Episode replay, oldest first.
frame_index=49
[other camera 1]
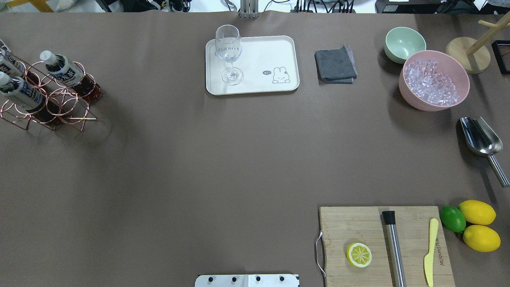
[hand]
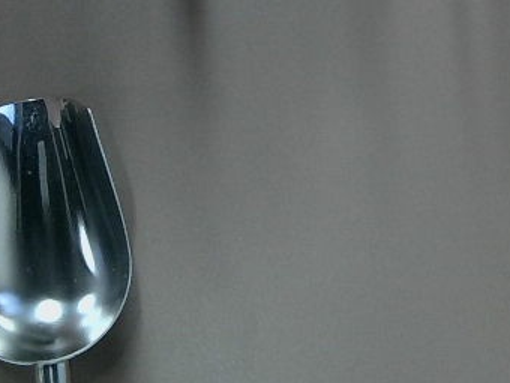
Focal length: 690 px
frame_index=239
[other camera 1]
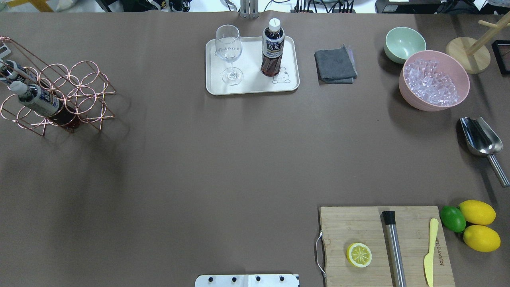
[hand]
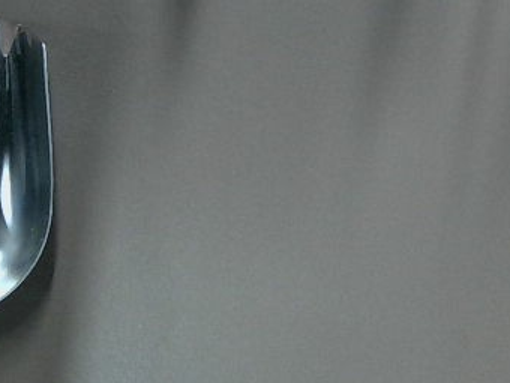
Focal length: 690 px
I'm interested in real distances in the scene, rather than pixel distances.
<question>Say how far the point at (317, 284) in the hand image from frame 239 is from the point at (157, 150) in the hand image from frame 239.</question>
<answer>4.3 inches</answer>
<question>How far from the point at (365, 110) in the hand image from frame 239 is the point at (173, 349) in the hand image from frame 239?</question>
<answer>6.3 inches</answer>
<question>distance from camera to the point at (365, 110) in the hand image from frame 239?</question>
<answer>14.5 inches</answer>
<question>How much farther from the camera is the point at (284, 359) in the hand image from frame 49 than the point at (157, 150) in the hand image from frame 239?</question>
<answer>2.2 inches</answer>
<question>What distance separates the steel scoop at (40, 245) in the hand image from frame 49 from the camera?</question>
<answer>14.9 inches</answer>
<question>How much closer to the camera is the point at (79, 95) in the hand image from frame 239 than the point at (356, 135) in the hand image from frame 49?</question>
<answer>2.5 inches</answer>
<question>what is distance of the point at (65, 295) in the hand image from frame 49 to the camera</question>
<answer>14.9 inches</answer>
